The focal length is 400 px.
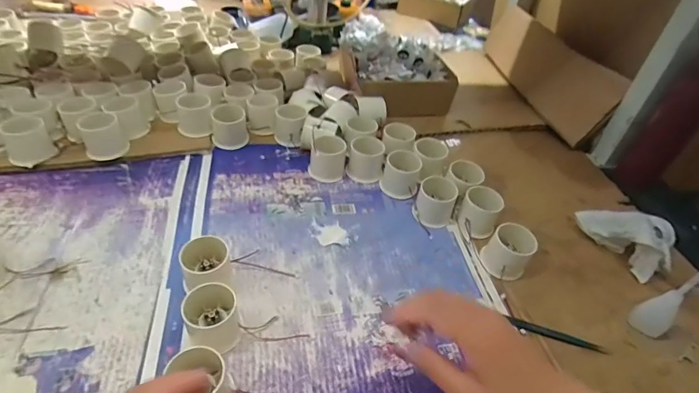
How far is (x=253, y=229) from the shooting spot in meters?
0.521

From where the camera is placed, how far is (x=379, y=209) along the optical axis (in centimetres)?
57.1

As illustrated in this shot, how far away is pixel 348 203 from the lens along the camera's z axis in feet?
1.868

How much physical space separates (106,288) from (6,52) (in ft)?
1.550

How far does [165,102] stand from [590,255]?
2.241 ft

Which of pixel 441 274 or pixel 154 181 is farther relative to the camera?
pixel 154 181

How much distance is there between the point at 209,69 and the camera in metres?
0.747

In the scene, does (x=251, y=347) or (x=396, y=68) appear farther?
(x=396, y=68)

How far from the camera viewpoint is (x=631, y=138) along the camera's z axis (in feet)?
2.199

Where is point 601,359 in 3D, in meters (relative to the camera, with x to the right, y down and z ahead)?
(0.275, 0.178, 0.434)

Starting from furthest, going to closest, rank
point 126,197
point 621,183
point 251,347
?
1. point 621,183
2. point 126,197
3. point 251,347

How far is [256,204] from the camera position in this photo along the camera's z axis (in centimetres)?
54.9

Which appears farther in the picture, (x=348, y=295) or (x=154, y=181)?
(x=154, y=181)

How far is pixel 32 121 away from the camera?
1.817ft

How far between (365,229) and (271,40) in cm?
55.6

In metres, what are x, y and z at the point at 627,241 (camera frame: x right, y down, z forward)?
(0.378, 0.062, 0.542)

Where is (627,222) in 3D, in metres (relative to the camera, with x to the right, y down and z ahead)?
(0.363, 0.034, 0.520)

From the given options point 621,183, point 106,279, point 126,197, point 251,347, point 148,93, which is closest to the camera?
point 251,347

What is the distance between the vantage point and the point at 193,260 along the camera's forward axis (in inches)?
17.79

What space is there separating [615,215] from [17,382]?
27.20 inches

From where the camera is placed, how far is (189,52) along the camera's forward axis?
2.410ft

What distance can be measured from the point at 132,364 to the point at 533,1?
40.79 inches

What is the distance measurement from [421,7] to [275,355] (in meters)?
1.168
